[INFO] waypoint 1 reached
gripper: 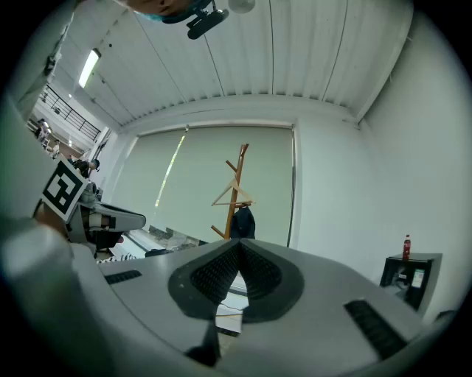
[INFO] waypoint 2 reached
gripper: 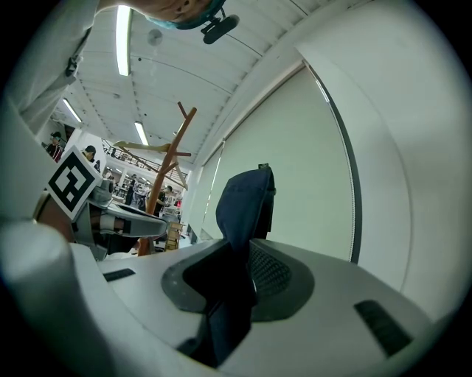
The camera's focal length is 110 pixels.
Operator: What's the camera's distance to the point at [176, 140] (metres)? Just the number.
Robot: 0.47
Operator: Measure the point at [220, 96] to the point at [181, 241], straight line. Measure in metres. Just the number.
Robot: 3.09
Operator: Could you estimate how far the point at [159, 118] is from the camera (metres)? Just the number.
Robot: 2.16
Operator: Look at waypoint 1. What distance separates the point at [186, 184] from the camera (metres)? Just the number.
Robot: 1.46
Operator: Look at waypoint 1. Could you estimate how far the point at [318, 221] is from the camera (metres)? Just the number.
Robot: 0.83
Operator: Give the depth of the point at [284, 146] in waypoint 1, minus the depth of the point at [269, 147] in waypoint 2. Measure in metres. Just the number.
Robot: 0.53
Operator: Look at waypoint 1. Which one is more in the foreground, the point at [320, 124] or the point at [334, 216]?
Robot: point at [334, 216]
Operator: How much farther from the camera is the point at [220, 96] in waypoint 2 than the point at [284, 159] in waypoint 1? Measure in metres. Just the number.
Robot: 0.23
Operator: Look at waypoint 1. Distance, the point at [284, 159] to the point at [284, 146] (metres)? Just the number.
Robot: 0.20
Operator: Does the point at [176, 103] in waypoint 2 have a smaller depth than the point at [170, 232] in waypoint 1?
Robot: No
